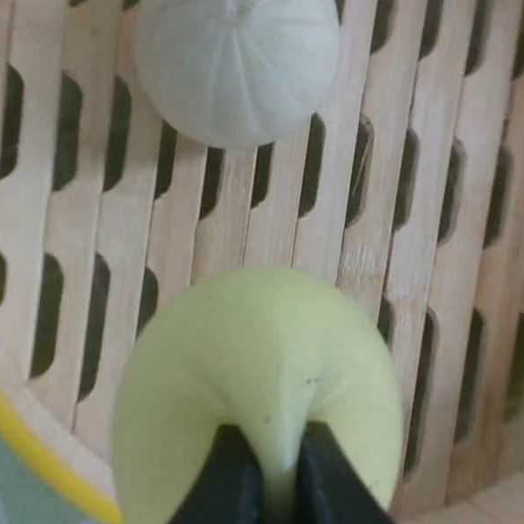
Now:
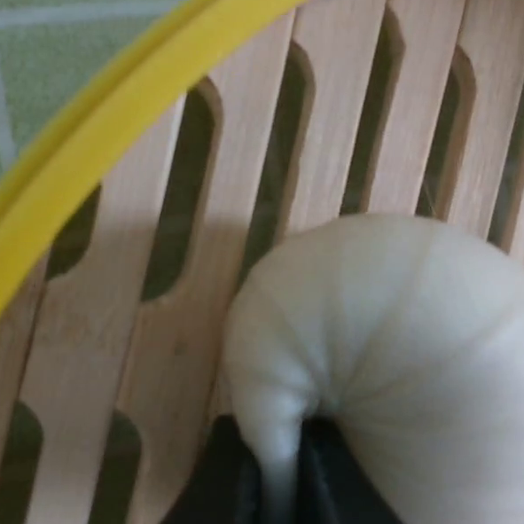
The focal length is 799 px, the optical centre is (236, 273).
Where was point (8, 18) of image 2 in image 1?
out of view
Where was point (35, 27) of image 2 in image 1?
out of view
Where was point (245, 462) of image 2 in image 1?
on the gripper
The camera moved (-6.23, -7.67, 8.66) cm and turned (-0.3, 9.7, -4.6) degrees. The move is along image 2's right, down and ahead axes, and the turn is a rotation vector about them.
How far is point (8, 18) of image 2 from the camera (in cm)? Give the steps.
Match in image 1: out of view, so can't triangulate
Estimated depth ≈ 13.0 cm
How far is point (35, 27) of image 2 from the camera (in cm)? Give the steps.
Match in image 1: out of view, so can't triangulate
Estimated depth ≈ 13.0 cm
